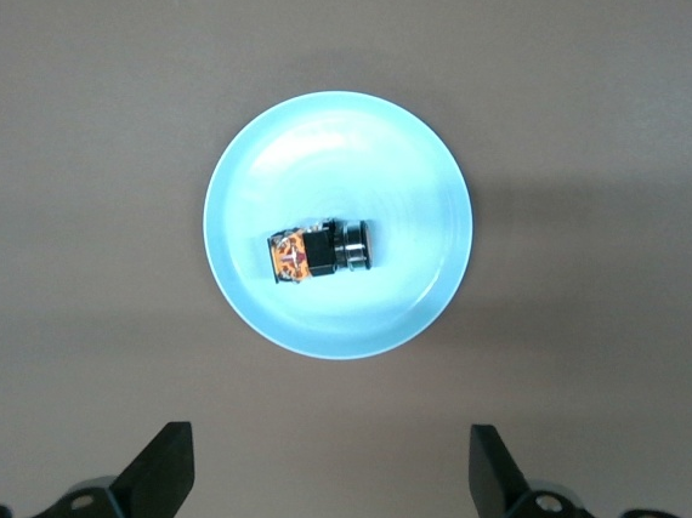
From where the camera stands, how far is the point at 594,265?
33.5 centimetres

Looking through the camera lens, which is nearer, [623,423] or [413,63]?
[413,63]

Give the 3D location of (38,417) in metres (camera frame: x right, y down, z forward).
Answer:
(-0.255, 0.132, 0.392)

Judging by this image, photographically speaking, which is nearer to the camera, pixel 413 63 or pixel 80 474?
pixel 413 63

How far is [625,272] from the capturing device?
33.4 centimetres

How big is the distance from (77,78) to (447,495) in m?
0.424

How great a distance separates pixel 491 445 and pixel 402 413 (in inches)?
9.78

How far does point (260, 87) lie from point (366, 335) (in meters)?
0.191

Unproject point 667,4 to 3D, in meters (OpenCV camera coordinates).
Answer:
(0.207, -0.164, 0.299)

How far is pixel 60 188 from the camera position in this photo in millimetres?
352

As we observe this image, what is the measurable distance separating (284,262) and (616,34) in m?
0.266

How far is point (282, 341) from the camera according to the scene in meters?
0.346

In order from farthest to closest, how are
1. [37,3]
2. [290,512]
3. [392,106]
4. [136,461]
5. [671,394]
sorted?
[290,512], [671,394], [37,3], [392,106], [136,461]

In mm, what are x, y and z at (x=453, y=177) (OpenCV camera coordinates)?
(72, -54, 314)

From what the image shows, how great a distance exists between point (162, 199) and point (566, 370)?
1.081 feet

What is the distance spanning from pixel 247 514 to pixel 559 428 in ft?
0.883

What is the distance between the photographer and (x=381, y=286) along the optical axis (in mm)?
344

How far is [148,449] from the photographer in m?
0.130

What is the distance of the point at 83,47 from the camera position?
1.087ft

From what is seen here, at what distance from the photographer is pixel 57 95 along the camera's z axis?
1.112ft

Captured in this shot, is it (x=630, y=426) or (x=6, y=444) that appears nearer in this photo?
(x=630, y=426)

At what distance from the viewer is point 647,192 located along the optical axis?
0.322 m

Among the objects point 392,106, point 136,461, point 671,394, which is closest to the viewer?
point 136,461
